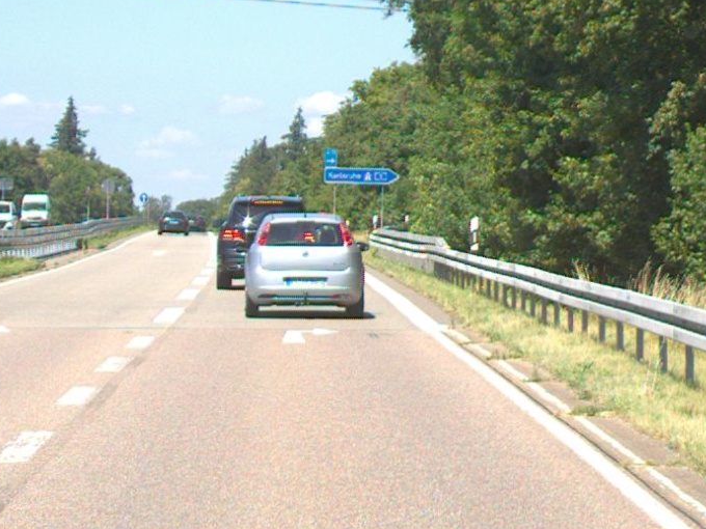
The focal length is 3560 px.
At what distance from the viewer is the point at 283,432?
79.9ft

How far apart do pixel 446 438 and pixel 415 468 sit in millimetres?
2614

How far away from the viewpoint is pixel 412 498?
61.8 feet

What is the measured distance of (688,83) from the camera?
51.2 meters

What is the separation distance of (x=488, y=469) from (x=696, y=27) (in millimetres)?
30512

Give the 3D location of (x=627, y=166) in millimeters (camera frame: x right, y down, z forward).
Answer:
(4158, -1479, 53914)

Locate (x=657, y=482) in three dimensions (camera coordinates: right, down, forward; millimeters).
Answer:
(1716, 1222, 20045)

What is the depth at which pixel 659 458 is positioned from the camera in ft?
71.9

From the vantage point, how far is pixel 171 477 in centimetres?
2013

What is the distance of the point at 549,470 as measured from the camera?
20.6m

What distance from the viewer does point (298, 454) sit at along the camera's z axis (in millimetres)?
22032

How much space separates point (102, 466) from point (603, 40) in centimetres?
3413

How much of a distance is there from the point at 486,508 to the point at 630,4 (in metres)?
32.2

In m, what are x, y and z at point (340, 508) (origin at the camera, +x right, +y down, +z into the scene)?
(-0.07, 1.24, 18.09)

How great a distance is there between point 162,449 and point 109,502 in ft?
13.1

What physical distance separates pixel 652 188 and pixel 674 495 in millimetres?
31744

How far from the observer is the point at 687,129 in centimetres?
4999

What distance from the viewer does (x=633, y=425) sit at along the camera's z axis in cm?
2503
